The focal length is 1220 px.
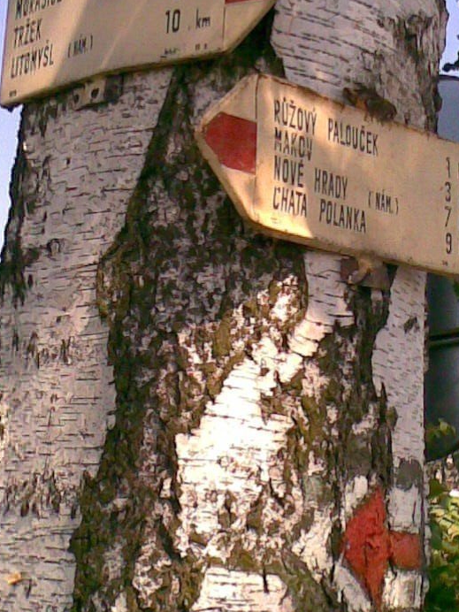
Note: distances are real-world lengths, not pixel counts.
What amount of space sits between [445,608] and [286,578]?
1.20m

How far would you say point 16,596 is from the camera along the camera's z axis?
1.89 m

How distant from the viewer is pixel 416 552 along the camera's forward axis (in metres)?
2.00

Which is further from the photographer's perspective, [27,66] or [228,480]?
[27,66]

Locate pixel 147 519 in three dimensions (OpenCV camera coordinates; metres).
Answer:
(-0.12, 0.30, 1.77)

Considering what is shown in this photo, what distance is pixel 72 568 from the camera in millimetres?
1815

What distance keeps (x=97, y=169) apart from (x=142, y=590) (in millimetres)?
654

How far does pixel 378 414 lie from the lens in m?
1.94

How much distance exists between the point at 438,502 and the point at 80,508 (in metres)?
1.95

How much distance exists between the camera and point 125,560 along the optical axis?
177 cm

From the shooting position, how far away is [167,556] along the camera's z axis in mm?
1750

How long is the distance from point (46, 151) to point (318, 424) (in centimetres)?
65

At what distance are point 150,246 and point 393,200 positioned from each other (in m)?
0.44

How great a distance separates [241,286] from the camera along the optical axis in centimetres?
183

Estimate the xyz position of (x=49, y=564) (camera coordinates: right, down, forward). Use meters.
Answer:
(-0.27, 0.39, 1.85)

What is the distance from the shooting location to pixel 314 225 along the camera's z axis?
6.13 ft

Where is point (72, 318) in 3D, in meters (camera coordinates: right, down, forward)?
(-0.25, 0.02, 1.91)

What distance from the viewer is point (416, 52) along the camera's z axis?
2.13 m

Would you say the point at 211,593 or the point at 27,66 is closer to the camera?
the point at 211,593

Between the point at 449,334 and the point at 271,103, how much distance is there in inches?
47.5
